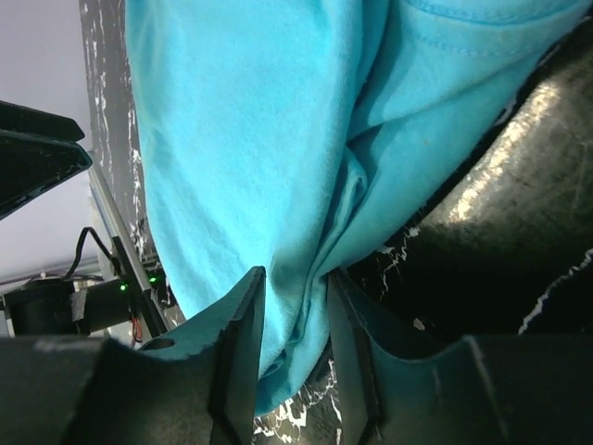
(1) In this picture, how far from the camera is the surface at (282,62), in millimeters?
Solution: The camera is 121 millimeters from the surface at (282,62).
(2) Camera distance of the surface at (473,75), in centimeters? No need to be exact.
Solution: Its depth is about 8 centimeters.
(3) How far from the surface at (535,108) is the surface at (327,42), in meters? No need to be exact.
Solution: It comes to 0.06 meters.
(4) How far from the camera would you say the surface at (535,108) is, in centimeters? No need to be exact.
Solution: 8 centimeters, roughly.
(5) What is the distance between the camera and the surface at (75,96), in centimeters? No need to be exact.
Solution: About 58 centimeters.
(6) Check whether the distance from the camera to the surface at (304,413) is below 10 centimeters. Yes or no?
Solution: no
